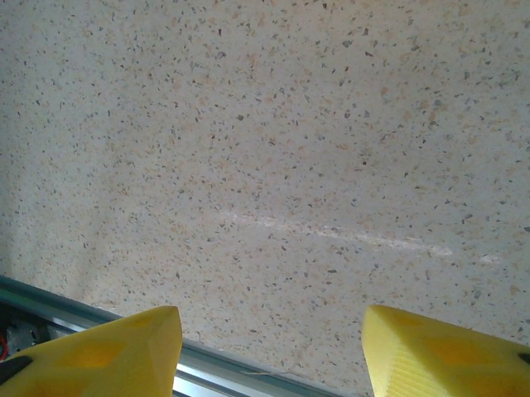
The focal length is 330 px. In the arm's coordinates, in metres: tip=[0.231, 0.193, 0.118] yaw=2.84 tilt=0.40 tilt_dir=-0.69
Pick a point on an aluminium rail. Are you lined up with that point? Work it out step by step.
Aluminium rail: pixel (83, 318)
Going straight down, the gripper lands at: (338, 206)
Error right in the picture ~ -0.255 m
Error up in the picture ~ -0.154 m
Picture right, in the arm's axes = (cos(yaw), sin(yaw)) = (cos(2.84), sin(2.84)) = (-0.955, 0.297)
Picture up, in the arm's axes = (-sin(yaw), cos(yaw)) = (-0.297, -0.955)
Move = error right * picture right + error up * picture up = -0.255 * (-0.955, 0.297) + (-0.154) * (-0.297, -0.955) = (0.289, 0.071) m
Goal = tip + move = (0.231, 0.193) + (0.289, 0.071) = (0.520, 0.264) m
Length of the move = sqrt(0.289**2 + 0.071**2) = 0.298 m
Lined up (within 0.02 m)? 0.298 >= 0.02, so no
